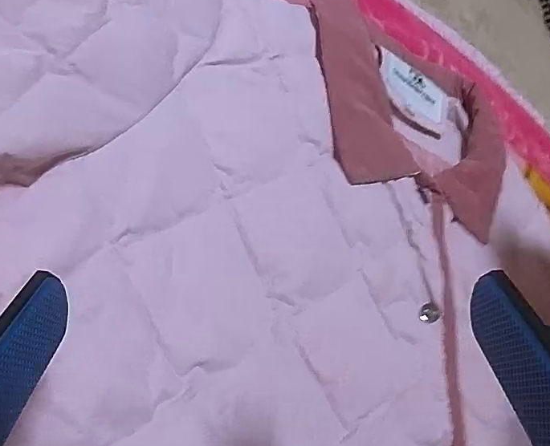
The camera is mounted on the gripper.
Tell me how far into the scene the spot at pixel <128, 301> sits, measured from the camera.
0.21 metres
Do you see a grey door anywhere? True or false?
false
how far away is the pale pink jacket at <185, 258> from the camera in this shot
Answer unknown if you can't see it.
0.23 metres
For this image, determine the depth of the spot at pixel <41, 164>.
0.20 metres
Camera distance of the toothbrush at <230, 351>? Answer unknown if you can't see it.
unknown
